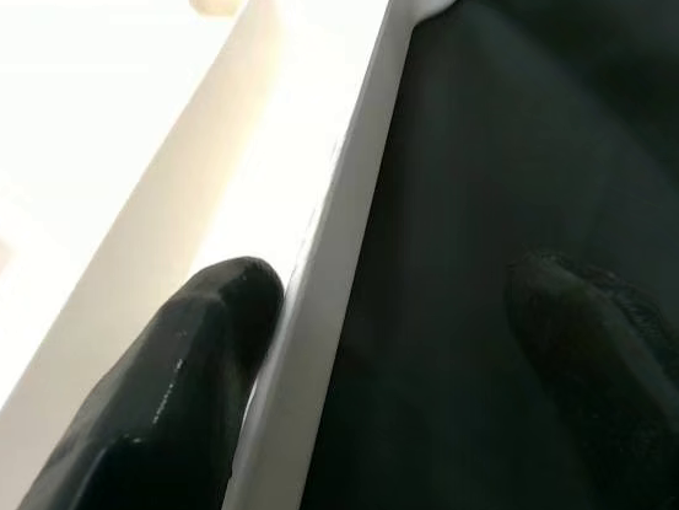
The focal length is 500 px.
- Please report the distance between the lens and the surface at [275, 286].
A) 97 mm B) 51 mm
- A) 97 mm
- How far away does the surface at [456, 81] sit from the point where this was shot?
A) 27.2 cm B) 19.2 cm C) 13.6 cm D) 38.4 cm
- B) 19.2 cm
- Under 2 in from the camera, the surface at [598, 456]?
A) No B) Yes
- A) No
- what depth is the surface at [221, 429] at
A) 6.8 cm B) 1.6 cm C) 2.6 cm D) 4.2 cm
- A) 6.8 cm
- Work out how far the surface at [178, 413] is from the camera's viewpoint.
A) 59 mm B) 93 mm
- A) 59 mm
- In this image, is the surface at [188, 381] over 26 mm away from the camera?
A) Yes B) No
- A) Yes
